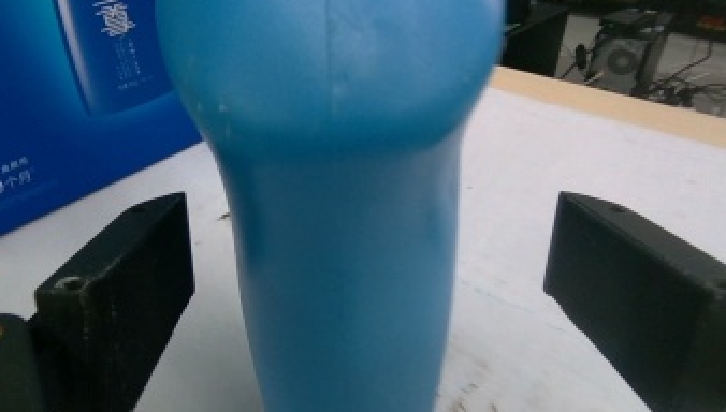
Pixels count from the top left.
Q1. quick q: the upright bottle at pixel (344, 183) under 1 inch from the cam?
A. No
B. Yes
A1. A. No

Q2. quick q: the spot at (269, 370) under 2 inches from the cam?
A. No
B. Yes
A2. A. No

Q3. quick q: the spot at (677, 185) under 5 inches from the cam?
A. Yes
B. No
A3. B. No

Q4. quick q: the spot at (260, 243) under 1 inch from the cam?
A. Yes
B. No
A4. B. No

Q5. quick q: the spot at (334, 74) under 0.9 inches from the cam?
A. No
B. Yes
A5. A. No

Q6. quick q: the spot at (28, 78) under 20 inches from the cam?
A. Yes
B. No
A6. A. Yes

